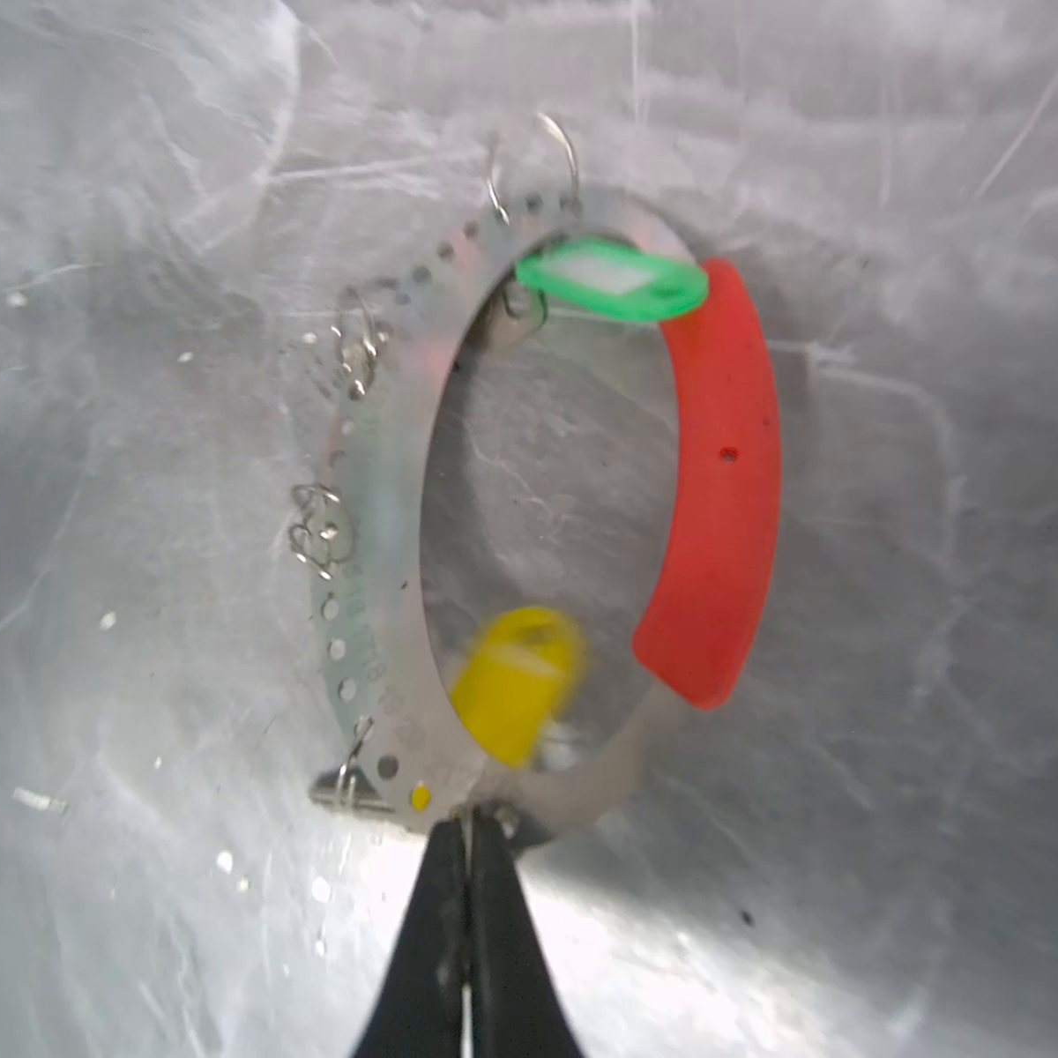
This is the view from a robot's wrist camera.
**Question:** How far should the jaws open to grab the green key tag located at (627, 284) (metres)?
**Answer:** 0.014 metres.

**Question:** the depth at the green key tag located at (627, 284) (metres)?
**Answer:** 0.122 metres.

